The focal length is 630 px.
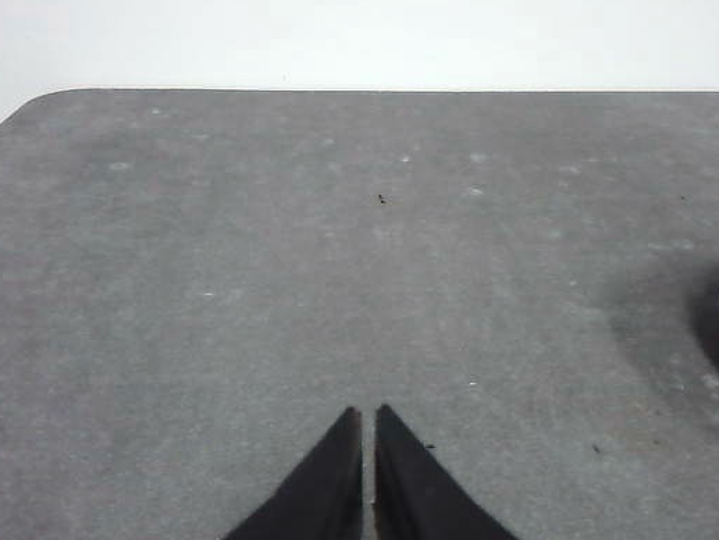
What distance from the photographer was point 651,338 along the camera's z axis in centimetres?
34.1

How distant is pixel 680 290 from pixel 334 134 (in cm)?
33.7

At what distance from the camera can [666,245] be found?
0.431 m

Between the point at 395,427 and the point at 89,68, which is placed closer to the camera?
the point at 395,427

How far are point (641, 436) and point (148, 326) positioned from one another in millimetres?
251

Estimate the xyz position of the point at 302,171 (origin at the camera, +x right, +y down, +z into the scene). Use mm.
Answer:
(-47, -81, 519)

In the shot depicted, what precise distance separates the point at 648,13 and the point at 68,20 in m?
0.613

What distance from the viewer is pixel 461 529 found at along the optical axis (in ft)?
0.257

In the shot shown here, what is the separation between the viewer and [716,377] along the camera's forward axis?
315 mm

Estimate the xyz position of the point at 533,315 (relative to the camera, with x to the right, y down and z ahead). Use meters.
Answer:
(0.099, 0.026, 0.358)

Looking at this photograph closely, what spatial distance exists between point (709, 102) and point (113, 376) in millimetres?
694

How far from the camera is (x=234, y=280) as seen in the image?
381 mm

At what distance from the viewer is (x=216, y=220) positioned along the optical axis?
44.4cm

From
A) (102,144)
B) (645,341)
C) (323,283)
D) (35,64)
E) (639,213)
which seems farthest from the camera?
(35,64)

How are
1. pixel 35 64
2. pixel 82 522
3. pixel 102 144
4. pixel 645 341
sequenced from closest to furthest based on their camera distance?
pixel 82 522
pixel 645 341
pixel 102 144
pixel 35 64

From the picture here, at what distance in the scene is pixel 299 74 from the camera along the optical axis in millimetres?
696

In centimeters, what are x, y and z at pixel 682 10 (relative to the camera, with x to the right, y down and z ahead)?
(35.4, -28.5, 69.2)

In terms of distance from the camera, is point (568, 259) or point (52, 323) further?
point (568, 259)

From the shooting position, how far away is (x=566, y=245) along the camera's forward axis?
427 millimetres

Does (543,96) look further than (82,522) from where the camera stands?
Yes

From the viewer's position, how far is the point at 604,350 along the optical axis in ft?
1.090

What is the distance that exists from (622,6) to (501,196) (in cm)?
34.7

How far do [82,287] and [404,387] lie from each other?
200 mm
